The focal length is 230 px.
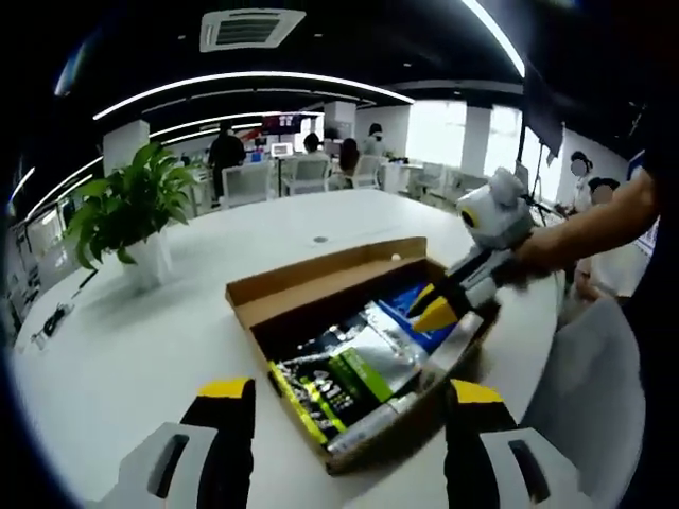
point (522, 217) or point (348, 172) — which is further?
point (348, 172)

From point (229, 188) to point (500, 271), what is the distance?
6.931 ft

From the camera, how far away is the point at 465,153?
145.35 inches

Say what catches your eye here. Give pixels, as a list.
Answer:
- bare forearm [584,228]

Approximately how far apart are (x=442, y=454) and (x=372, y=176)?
3.228 m

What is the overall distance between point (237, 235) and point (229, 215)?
268 millimetres

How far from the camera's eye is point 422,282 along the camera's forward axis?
36.1 cm

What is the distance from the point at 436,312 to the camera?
0.218 m

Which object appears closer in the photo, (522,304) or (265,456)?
(265,456)

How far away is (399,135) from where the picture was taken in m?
4.683

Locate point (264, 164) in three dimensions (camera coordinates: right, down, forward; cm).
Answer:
(-78.0, -102.7, 173.5)

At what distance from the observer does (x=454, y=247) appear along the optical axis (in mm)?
629

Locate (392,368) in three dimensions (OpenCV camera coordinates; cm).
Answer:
(4.6, 10.1, 23.7)

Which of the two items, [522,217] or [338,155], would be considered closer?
[522,217]

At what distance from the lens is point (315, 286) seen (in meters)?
0.367

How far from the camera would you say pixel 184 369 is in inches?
9.47

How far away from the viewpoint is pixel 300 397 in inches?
8.06

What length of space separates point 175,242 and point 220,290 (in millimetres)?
427
